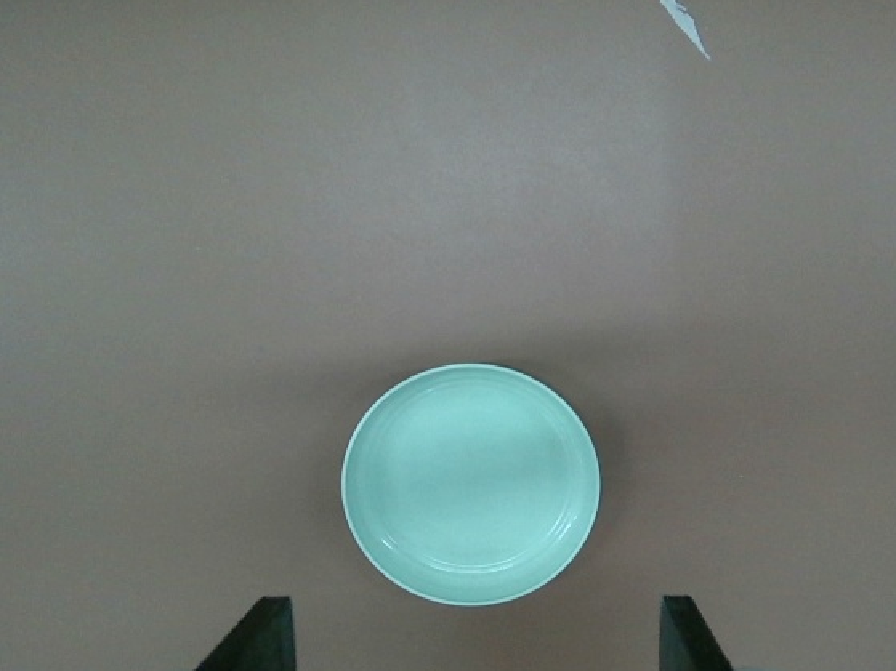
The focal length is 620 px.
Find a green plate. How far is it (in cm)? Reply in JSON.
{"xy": [472, 481], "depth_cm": 49.5}
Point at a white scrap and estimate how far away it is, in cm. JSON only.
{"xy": [675, 8], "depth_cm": 44.0}
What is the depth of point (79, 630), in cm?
50.6
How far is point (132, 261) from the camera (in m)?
0.453
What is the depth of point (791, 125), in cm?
45.9
